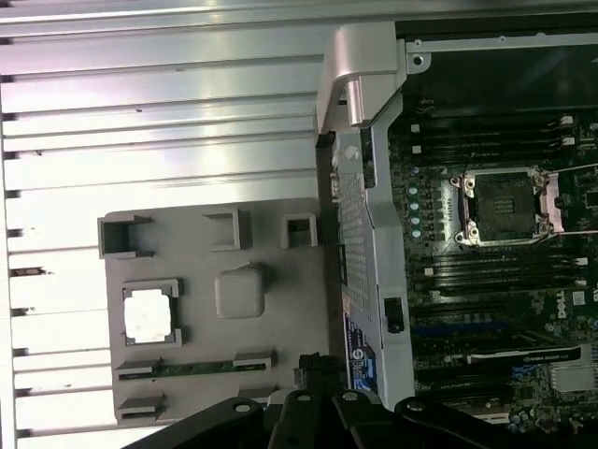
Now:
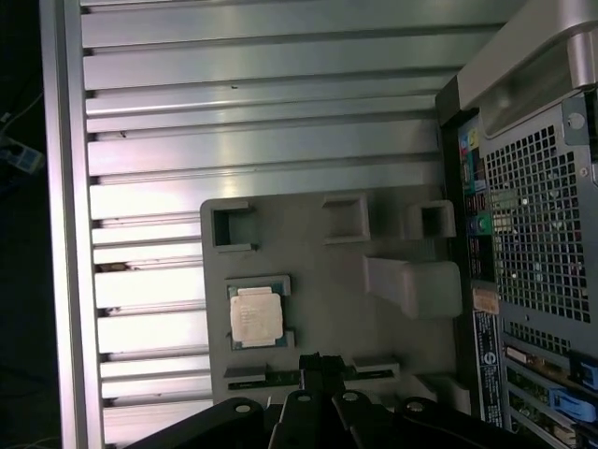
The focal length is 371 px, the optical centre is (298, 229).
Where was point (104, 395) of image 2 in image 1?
[17, 386]
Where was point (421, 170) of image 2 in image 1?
[304, 185]
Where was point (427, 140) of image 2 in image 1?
[309, 158]
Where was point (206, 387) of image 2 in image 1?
[109, 378]
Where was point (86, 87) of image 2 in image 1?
[3, 110]
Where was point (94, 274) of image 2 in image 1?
[10, 278]
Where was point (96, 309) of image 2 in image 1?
[11, 309]
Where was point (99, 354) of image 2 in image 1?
[13, 350]
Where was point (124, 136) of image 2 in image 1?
[40, 154]
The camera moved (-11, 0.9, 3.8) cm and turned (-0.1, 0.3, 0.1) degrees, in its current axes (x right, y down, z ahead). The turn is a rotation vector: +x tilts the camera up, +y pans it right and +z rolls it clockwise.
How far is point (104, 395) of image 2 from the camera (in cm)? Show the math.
Match in image 1: (17, 386)
Lens distortion: small
Corrected for the turn = (17, 386) rotated by (0.1, -0.3, -0.1) degrees = (14, 386)
Shift in x = 14 - 104 = -90 px
Pixels from centre = 14 - 298 = -284 px
Depth = (focal length * move right - pixels from centre * move ahead) / shift = (371 * (-11) - (-284) * 3.8) / (-90) = (-4081 - (-1079.2)) / (-90) = -3001.8 / (-90) = 33.4 cm
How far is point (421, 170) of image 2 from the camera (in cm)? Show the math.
Match in image 1: (304, 185)
Lens distortion: small
Corrected for the turn = (304, 185) rotated by (0.1, -0.3, -0.1) degrees = (302, 184)
Shift in x = 302 - 421 = -119 px
Pixels from centre = 302 - 298 = 4 px
Depth = (focal length * move right - pixels from centre * move ahead) / shift = (371 * (-11) - 4 * 3.8) / (-119) = (-4081 - 15.2) / (-119) = -4096.2 / (-119) = 34.4 cm
